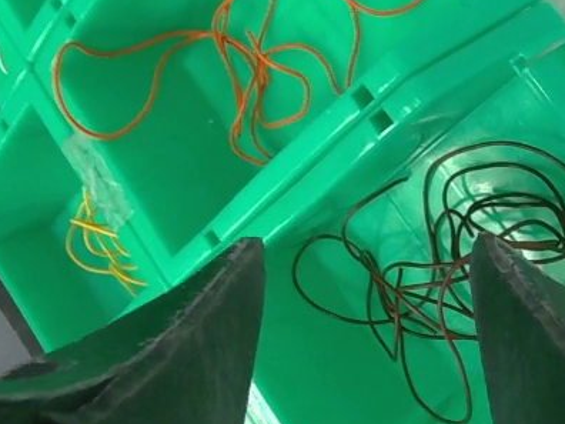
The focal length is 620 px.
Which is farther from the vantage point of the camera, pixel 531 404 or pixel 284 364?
pixel 284 364

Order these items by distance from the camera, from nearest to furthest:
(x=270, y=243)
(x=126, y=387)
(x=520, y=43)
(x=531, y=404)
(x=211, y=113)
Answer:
(x=126, y=387) → (x=531, y=404) → (x=520, y=43) → (x=270, y=243) → (x=211, y=113)

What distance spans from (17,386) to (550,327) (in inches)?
2.63

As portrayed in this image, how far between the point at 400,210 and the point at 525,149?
2.70 inches

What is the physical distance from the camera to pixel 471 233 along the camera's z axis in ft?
0.85

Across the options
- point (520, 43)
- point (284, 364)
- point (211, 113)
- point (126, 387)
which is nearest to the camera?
point (126, 387)

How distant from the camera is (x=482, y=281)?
0.426 feet

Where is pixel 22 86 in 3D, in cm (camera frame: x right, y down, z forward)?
(-11.6, -5.7, 29.4)

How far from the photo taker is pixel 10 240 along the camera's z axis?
416 mm

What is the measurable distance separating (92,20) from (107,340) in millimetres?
209

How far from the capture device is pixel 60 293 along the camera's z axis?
1.366 feet

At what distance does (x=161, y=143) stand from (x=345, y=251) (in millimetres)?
101

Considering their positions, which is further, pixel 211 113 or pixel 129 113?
pixel 211 113

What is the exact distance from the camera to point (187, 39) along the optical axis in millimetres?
313

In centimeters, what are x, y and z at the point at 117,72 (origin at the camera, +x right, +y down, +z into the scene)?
(-7.5, -6.5, 29.6)

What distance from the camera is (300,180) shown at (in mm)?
220

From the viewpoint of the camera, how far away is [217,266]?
0.12 metres

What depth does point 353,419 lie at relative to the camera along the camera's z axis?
0.896 feet

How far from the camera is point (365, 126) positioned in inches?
7.84

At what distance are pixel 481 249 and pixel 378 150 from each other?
0.263 feet

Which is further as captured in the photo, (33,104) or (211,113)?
(211,113)

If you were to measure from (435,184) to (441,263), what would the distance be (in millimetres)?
36

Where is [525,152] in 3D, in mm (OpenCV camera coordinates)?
(100, -24, 241)
